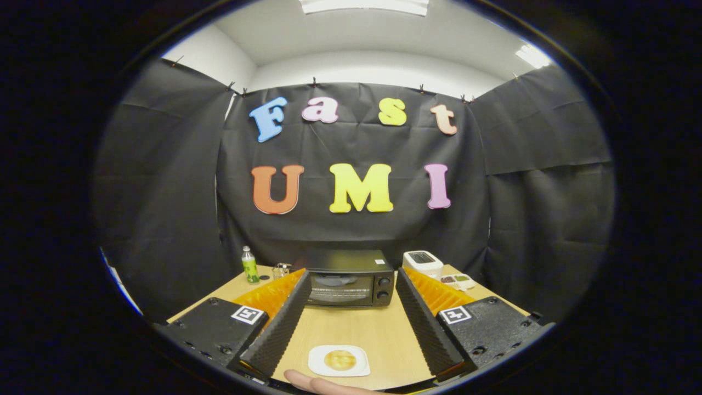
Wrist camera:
**Question:** Does the toaster oven at (350, 277) or the spot at pixel (426, 210) sit farther from the camera?
**Answer:** The spot at pixel (426, 210), I'd say.

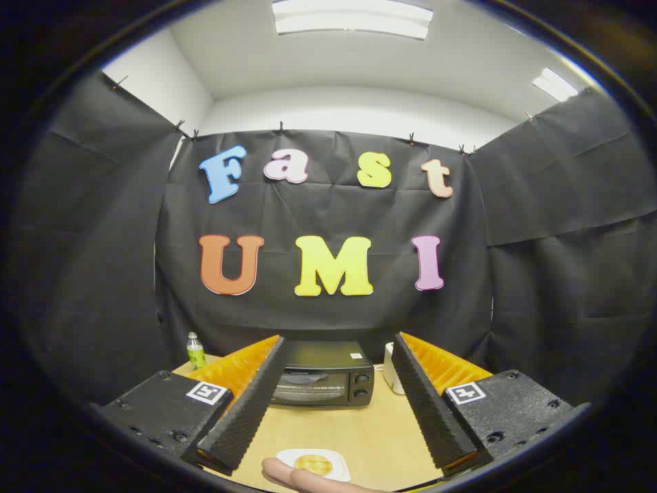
**Question:** Does the green label at (195, 355) or the black toaster oven at (326, 375) sit farther from the camera?
**Answer:** The green label, I'd say.

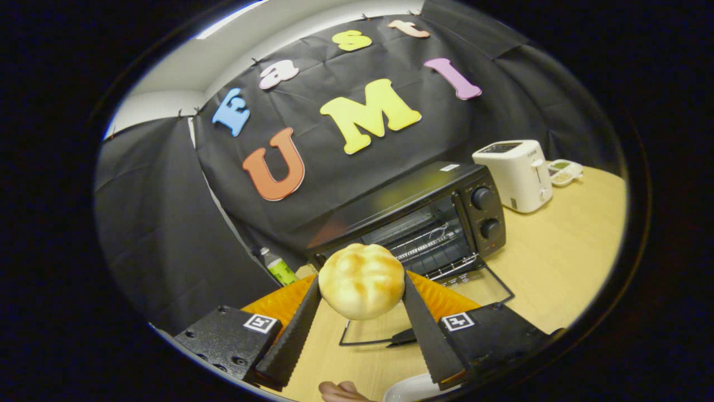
**Question:** Does the green bottle at (278, 267) or the spot at pixel (297, 311) sit farther from the camera?
**Answer:** The green bottle at (278, 267), I'd say.

